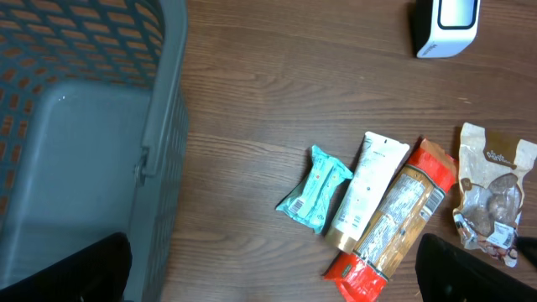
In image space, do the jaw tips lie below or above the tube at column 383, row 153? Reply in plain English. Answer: In the photo, the jaw tips are below the tube at column 383, row 153.
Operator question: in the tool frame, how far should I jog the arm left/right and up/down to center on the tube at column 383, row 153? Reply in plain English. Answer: It's 7.6 inches right and 5.3 inches down in the gripper's frame.
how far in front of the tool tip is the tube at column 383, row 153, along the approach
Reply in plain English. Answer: Approx. 13.6 inches.
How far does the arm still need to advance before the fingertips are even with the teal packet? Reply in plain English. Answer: 11.3 inches forward.
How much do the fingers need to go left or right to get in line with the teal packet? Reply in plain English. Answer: 2.2 inches right, approximately.
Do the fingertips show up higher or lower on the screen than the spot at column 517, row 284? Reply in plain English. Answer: In the photo, the fingertips appear higher than the spot at column 517, row 284.
